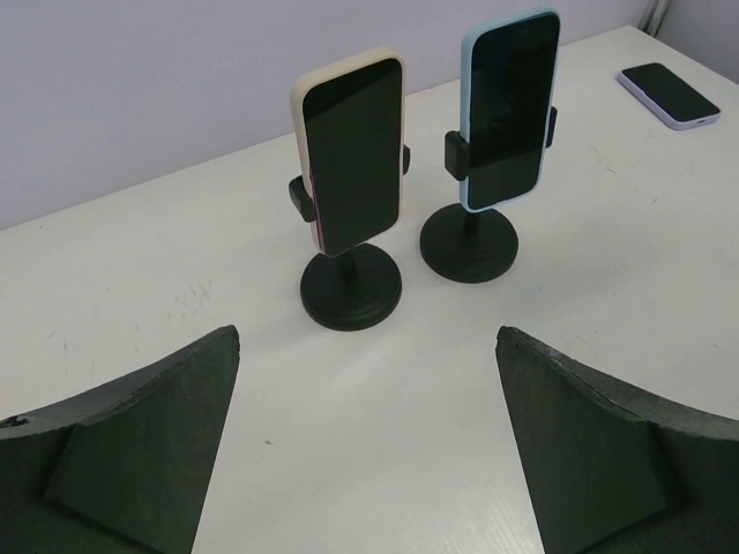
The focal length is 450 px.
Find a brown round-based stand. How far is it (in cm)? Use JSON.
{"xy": [468, 247], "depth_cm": 50.8}
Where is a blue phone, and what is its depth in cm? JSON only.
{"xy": [509, 54], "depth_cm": 31.0}
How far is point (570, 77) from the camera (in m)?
0.711
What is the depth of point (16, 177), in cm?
56.4
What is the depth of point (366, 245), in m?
0.520
